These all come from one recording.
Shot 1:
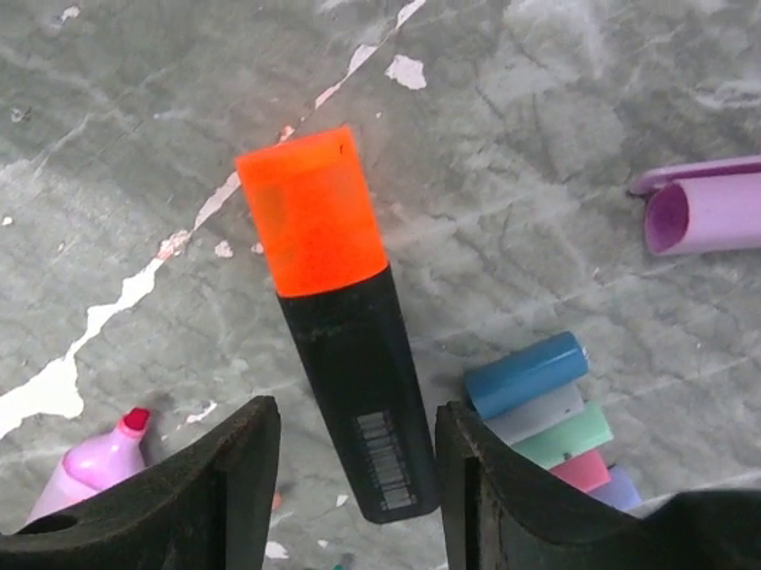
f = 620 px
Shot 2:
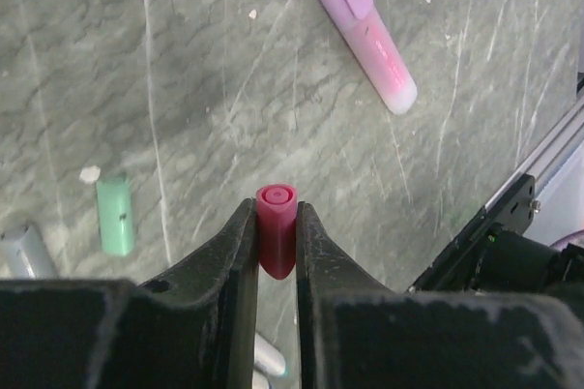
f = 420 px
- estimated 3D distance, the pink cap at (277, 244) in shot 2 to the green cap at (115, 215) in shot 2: 3 in
